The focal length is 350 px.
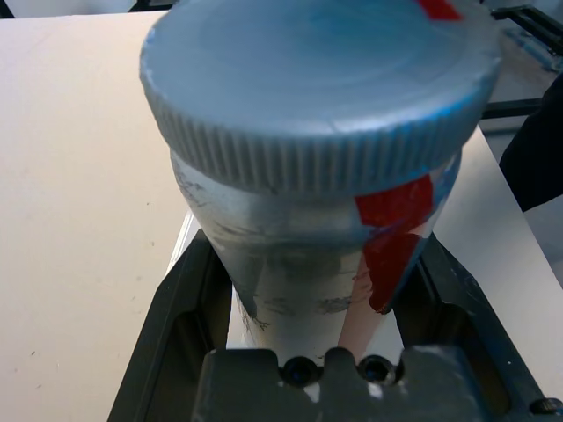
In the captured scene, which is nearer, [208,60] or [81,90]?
[208,60]

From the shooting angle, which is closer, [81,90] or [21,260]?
[21,260]

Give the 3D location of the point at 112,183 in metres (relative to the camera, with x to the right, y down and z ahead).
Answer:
(-0.134, -0.024, 0.274)

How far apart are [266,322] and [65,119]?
0.34 meters

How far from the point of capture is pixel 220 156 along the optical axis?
0.165ft

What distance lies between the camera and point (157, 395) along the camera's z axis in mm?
65

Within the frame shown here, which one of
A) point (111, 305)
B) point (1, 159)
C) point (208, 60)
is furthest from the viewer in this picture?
point (1, 159)

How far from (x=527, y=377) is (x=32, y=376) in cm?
21.4

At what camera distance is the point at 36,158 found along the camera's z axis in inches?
11.58

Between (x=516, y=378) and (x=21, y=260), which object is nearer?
(x=516, y=378)

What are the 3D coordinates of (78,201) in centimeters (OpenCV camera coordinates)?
(-15.3, -0.9, 26.0)

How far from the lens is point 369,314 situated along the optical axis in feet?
0.30

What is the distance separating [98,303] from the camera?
0.669 ft

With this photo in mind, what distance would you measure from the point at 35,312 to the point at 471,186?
1.009 ft

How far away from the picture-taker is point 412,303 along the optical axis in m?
0.09

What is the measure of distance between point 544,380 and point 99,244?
26.9cm

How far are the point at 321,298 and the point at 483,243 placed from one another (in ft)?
0.65

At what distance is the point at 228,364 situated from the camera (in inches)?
2.40

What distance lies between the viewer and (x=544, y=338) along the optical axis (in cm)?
18.8

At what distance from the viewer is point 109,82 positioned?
38.3 centimetres

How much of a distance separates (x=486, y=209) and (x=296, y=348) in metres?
0.21

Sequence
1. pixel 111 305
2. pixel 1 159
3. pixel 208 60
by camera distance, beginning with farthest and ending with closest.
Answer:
pixel 1 159 > pixel 111 305 > pixel 208 60

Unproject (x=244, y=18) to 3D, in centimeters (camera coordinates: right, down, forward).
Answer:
(-0.6, -3.4, 6.0)
